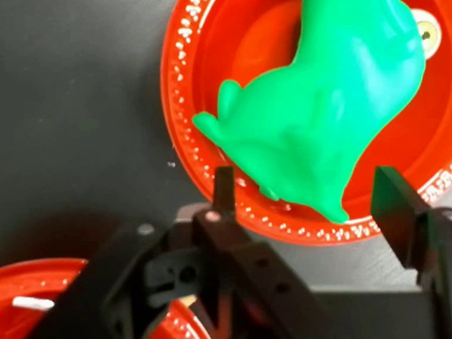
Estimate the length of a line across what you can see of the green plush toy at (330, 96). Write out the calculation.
Real span ≈ 10.9 cm
Endpoints: (257, 184), (406, 6)
Span in pixels = √((406 − 257)² + (184 − 6)²) = 232 px
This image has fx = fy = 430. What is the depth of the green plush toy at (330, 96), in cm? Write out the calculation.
Distance from the camera = focal length × real span ÷ span in pixels = 430 × 10.9 ÷ 232 = 20.2 cm
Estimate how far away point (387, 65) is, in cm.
19.9
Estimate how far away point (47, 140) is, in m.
0.252
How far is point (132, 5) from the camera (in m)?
0.242
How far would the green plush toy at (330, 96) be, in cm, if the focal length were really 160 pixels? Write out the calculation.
Distance from the camera = focal length × real span ÷ span in pixels = 160 × 10.9 ÷ 232 = 7.5 cm
